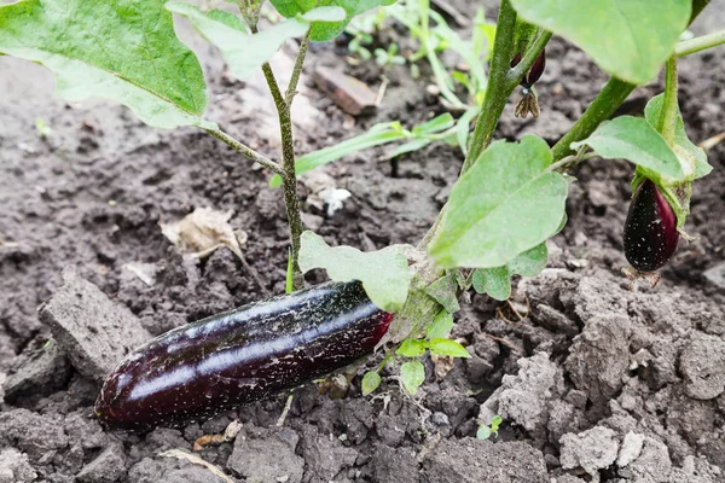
Which is nearest the camera out of the dead leaf at pixel (203, 233) and the eggplant at pixel (242, 356)? -> eggplant
Is distance camera to the thorny stem at pixel (288, 170) smaller than 30 cm? -> nope
Estimate depth: the green leaf at pixel (346, 149). Report lengths in cm. No need to be exact. Leave out the unit. -> 85
